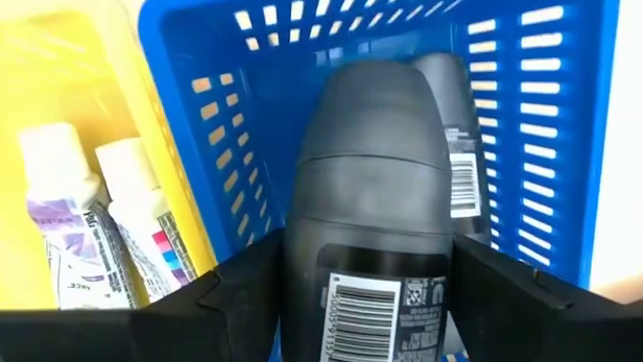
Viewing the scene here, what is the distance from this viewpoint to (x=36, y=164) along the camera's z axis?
0.391ft

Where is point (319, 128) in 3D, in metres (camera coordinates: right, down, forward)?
(0.000, -0.014, 0.090)

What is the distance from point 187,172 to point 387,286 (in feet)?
0.190

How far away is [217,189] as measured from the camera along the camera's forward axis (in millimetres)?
98

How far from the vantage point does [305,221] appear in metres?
0.081

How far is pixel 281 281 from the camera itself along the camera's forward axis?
0.308 ft

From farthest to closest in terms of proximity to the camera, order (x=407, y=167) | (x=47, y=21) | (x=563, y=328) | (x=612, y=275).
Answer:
(x=612, y=275), (x=47, y=21), (x=407, y=167), (x=563, y=328)

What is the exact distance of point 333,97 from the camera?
0.305 feet

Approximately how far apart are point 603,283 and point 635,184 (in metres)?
0.065

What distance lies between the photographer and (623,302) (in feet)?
0.705

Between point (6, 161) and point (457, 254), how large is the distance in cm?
16.6

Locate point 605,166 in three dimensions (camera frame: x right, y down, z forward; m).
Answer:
(0.152, -0.008, 0.178)

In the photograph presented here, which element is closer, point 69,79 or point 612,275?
point 69,79

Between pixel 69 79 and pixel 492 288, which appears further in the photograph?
pixel 69 79

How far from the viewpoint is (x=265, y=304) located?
0.082m

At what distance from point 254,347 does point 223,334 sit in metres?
0.019

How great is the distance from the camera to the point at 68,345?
0.037m

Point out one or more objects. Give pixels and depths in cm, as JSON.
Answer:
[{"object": "yellow tray", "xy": [16, 66], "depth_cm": 12.4}, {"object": "black oblong tube", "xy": [372, 172], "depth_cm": 7.9}, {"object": "blue tray", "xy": [199, 129], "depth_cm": 9.1}]
